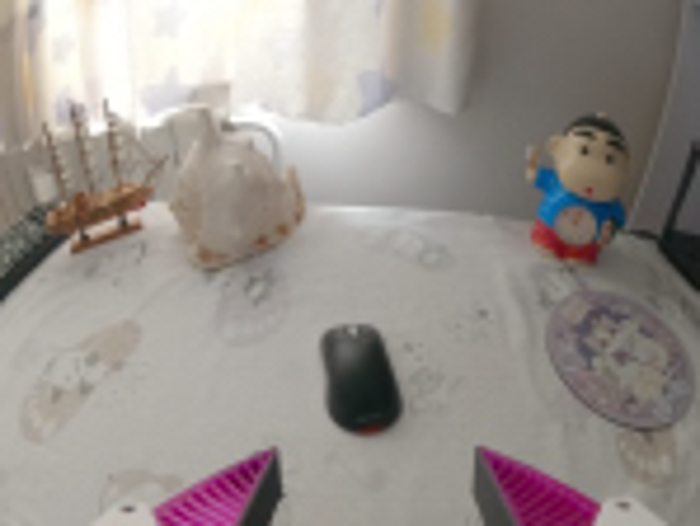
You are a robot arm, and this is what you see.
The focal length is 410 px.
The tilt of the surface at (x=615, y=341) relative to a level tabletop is 2 degrees.
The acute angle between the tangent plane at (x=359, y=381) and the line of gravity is 83 degrees.
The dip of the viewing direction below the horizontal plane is 37 degrees.
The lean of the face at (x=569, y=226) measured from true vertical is 0 degrees.
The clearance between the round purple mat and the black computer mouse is 189 mm.
